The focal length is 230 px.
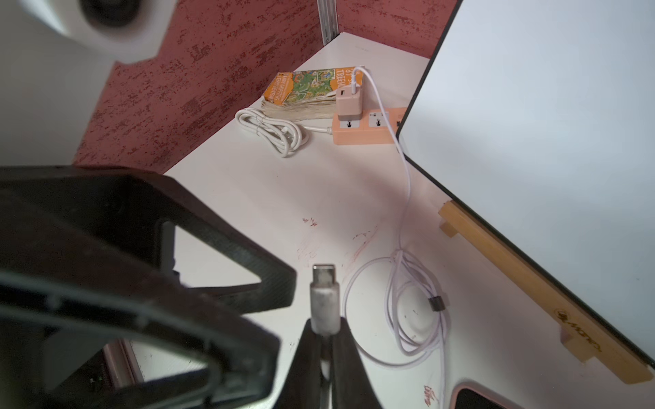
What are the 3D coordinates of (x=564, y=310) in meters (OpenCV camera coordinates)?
(0.216, 0.091, 0.205)

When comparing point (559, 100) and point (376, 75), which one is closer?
point (559, 100)

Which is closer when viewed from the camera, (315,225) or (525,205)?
(525,205)

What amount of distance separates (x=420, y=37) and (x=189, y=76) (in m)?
0.50

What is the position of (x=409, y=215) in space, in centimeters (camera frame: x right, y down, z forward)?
(12.6, 1.8, 33.5)

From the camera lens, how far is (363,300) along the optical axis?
0.29 metres

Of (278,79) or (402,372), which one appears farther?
(278,79)

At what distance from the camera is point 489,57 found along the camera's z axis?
0.714 feet

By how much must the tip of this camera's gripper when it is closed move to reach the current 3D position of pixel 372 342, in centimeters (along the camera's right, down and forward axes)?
(5.6, 10.2, 17.2)

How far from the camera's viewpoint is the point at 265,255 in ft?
0.35

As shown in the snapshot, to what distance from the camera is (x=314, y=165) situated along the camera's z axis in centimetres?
41.2

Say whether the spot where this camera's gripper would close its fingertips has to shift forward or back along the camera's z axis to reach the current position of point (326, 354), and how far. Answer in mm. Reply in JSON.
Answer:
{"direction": "back", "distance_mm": 18}

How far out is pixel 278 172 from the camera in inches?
16.47

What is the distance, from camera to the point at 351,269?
0.31 metres

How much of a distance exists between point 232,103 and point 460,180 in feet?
1.75

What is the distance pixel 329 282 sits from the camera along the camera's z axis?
87mm

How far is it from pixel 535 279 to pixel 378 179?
21.8 cm

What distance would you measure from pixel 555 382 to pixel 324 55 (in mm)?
662

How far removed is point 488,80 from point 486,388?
0.941 feet

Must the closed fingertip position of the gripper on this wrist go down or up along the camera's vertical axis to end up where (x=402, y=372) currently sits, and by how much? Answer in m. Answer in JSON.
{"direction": "down", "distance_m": 0.122}

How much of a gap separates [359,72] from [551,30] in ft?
1.08

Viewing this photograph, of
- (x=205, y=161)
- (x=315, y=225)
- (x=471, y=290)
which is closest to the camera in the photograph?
(x=471, y=290)

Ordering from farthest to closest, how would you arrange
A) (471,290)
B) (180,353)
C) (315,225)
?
(315,225) → (471,290) → (180,353)

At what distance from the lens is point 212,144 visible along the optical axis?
1.597 feet

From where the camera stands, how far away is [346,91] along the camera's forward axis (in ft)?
1.22

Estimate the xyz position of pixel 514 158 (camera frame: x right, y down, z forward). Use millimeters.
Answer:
(186, -39, 222)

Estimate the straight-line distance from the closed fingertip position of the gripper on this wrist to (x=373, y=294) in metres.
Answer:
0.21
